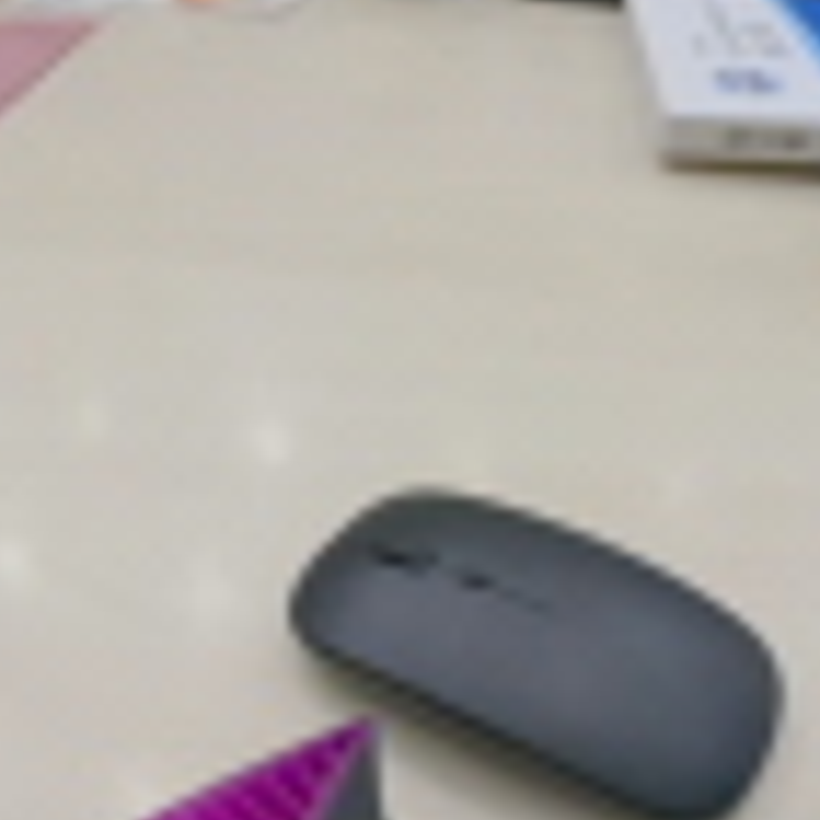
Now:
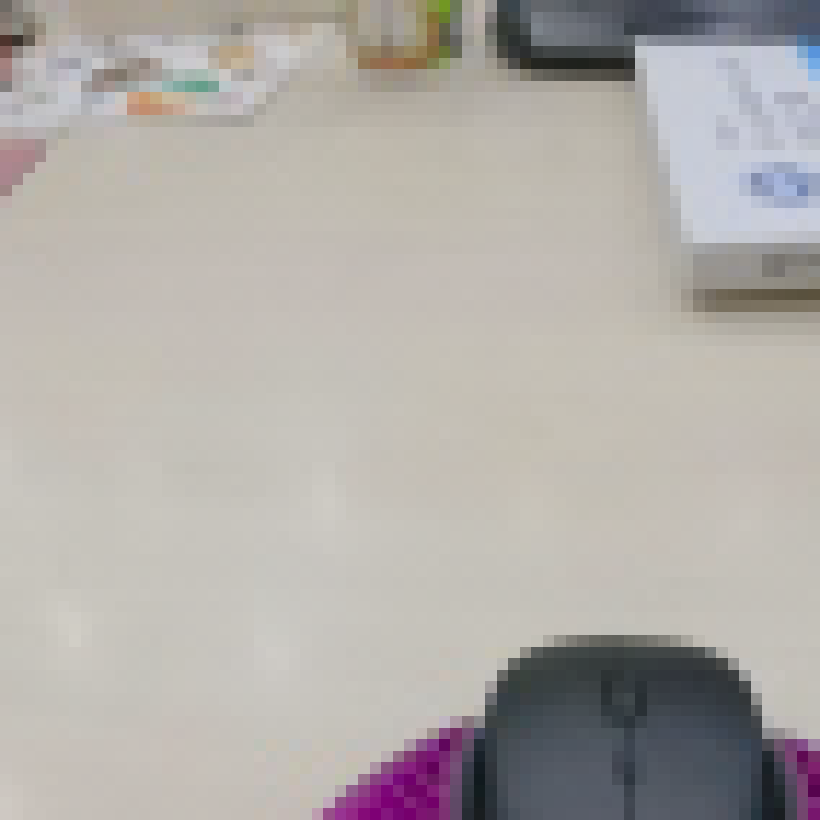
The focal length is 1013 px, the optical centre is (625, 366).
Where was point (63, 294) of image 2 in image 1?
[125, 130]
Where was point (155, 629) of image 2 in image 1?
[217, 358]
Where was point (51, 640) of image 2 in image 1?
[124, 365]
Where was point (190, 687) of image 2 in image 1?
[247, 397]
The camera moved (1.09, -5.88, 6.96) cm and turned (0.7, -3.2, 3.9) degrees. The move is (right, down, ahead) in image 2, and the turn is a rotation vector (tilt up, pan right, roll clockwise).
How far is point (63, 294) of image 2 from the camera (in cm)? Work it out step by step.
Same point in image 1: (125, 130)
Lens distortion: too large to triangulate
Depth by eye ≈ 35.3 cm
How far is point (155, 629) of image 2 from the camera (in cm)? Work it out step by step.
Same point in image 1: (217, 358)
Lens distortion: too large to triangulate
Depth by eye ≈ 23.5 cm
